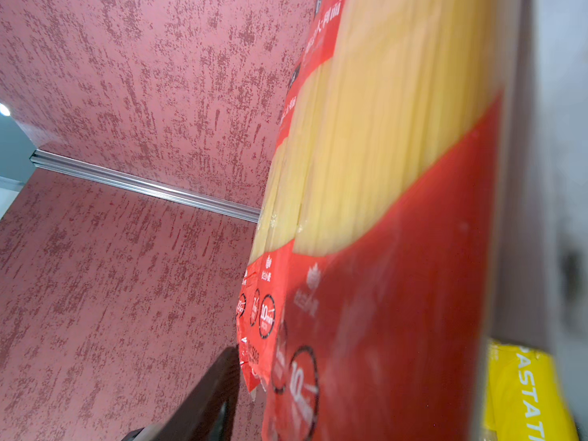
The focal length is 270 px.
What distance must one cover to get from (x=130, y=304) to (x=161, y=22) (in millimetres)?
625

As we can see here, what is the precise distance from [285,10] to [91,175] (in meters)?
0.730

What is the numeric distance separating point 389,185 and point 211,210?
877mm

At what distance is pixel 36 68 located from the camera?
52.3cm

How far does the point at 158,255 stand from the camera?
2.623ft

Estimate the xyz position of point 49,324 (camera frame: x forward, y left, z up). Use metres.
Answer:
(0.674, 0.572, -0.226)

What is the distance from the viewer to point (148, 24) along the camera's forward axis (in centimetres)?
42.0

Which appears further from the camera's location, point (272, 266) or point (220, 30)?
point (220, 30)

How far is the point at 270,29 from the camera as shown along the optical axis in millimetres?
400

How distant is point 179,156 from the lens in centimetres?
71.3

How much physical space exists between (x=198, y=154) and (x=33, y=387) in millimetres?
593

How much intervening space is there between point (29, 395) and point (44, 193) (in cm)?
45.7

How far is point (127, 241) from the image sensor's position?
0.789 metres

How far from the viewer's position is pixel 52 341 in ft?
2.180

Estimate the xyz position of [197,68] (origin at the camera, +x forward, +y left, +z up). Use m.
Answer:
(0.475, 0.169, 0.251)

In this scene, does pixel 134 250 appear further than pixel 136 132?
Yes

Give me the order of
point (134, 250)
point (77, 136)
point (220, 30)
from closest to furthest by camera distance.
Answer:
point (220, 30), point (77, 136), point (134, 250)

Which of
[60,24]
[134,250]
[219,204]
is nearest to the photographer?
[60,24]

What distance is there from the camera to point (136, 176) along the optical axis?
82.8 cm

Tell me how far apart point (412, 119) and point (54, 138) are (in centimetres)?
92.5

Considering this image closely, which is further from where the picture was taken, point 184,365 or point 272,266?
point 184,365

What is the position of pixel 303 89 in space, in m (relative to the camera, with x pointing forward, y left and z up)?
(0.179, -0.007, 0.083)

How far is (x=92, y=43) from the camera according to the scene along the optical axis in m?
0.462
